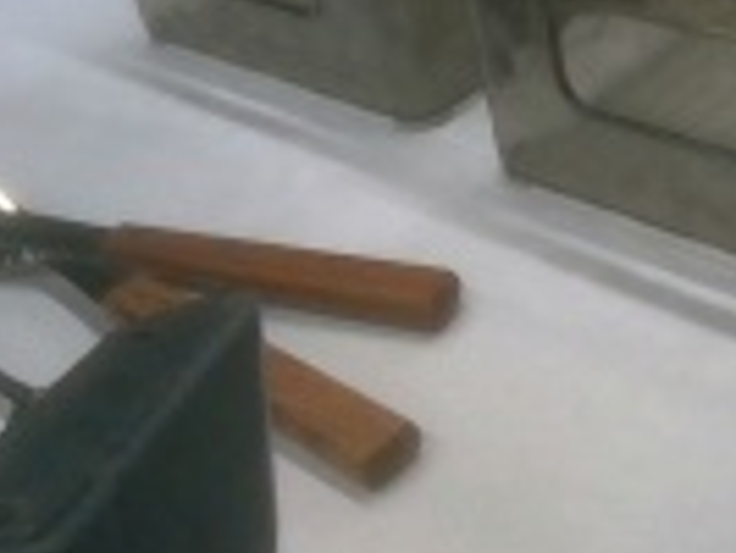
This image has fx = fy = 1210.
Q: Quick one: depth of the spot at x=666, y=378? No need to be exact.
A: 26 centimetres
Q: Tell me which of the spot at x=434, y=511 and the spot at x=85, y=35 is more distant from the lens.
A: The spot at x=85, y=35
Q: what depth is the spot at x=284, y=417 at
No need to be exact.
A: 27 centimetres
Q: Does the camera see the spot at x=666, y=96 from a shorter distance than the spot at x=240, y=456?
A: No
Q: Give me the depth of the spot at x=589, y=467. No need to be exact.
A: 24 centimetres
